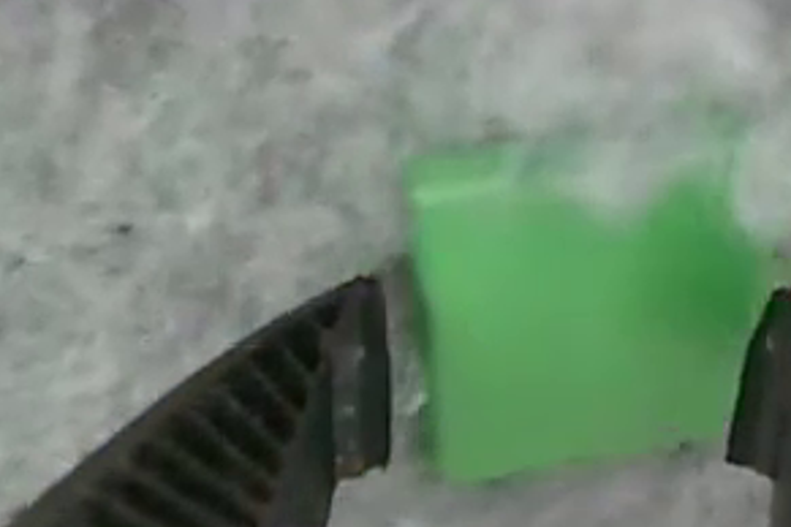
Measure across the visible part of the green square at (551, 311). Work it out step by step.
Actual span ≈ 3.6 cm
Edges: (421, 321), (768, 297)
Span in pixels = sqrt((768 - 421)^2 + (321 - 297)^2) = 348 px
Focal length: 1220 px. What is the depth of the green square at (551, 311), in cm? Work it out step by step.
Distance = focal length * actual span / span in pixels = 1220 * 3.6 / 348 = 12.6 cm
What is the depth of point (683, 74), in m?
0.12
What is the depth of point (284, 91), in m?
0.12
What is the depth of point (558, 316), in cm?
12.3
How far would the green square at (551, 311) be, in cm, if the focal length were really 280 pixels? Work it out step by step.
Distance = focal length * actual span / span in pixels = 280 * 3.6 / 348 = 2.9 cm
